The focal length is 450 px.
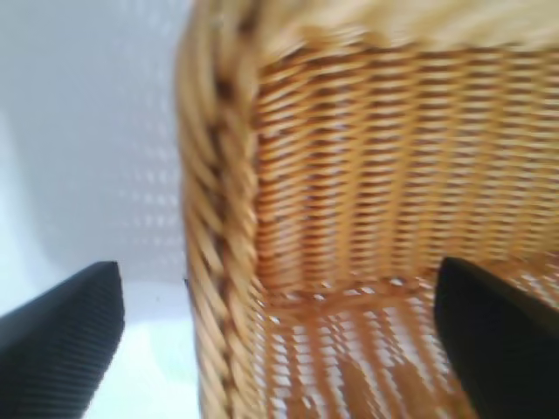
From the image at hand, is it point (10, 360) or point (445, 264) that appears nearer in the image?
point (10, 360)

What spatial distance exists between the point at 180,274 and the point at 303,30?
12.9cm

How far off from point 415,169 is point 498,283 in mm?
117

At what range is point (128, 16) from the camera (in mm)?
167

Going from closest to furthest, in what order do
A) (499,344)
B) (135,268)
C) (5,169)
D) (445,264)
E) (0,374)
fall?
(0,374) < (499,344) < (445,264) < (5,169) < (135,268)

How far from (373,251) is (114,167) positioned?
131mm

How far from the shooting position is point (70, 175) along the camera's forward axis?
0.618ft

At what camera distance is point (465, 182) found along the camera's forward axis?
23.0 cm

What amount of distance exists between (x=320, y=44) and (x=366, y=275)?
0.122 m

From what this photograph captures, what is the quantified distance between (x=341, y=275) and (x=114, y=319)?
0.138 metres

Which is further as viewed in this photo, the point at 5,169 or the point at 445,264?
the point at 5,169

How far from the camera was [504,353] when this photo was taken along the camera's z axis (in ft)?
0.304

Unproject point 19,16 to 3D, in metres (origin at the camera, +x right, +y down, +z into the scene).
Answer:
(-0.092, -0.063, 0.158)

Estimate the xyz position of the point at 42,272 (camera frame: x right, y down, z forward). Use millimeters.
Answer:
(-109, 34, 204)

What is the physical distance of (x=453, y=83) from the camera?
0.204 meters

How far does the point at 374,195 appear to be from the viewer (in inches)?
8.43

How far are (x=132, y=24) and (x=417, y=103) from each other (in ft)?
0.399

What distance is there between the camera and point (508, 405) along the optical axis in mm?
91

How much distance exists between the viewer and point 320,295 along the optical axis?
9.37 inches

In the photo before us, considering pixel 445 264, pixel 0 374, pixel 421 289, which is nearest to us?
pixel 0 374

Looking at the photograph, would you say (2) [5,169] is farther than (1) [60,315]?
Yes

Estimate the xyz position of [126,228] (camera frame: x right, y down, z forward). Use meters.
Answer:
(-0.072, 0.014, 0.206)

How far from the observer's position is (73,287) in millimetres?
101
